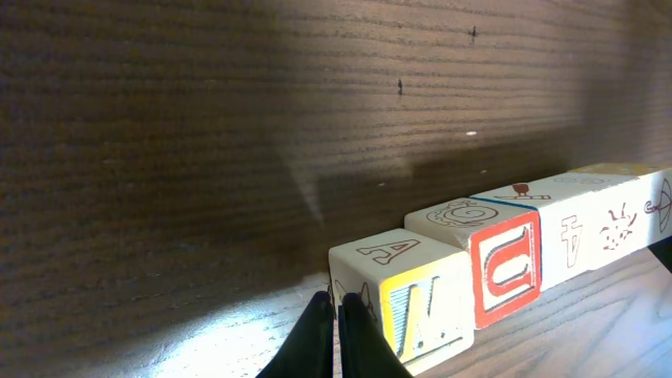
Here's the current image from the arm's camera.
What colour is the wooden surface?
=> Brown
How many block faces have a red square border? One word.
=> One
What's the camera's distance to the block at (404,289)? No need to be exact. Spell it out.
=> Nine centimetres
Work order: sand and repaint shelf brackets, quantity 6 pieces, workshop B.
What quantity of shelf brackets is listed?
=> 6 pieces
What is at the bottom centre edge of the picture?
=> It is the dark tips of the gripper.
